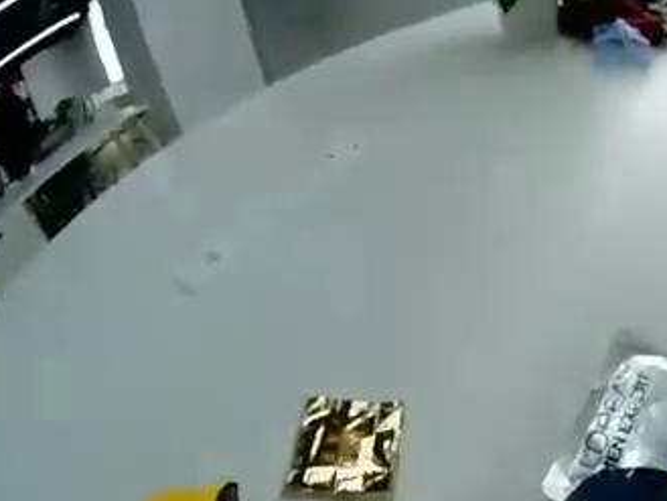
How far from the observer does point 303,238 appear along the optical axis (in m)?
0.396

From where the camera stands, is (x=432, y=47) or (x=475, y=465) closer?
(x=475, y=465)

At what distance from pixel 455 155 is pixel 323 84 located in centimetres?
52.4

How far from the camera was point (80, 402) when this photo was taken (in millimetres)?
330

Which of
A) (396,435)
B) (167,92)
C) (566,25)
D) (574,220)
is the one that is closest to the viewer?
(396,435)

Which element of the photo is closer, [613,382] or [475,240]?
[613,382]

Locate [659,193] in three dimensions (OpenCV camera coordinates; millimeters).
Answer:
(272, -58, 288)

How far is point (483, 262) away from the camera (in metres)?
0.293

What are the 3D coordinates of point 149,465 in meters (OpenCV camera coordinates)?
(-0.136, 0.138, 0.251)

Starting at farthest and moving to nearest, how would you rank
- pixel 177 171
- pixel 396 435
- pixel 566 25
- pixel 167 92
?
pixel 167 92
pixel 566 25
pixel 177 171
pixel 396 435

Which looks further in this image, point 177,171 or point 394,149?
point 177,171

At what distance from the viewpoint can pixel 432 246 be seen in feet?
1.068

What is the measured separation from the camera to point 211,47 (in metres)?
2.439

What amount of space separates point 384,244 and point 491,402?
0.170 m

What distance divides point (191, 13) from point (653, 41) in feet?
8.031

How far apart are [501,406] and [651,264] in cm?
15.4

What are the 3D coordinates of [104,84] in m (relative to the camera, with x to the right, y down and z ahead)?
(-2.761, -1.949, 4.236)

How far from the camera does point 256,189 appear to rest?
0.523m

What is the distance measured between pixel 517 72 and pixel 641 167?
1.218ft

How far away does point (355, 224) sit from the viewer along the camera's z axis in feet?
1.264

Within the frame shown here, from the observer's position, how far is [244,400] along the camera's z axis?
26.8 centimetres

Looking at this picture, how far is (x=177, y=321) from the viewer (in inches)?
14.36

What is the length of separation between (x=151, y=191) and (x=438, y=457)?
65.0 centimetres
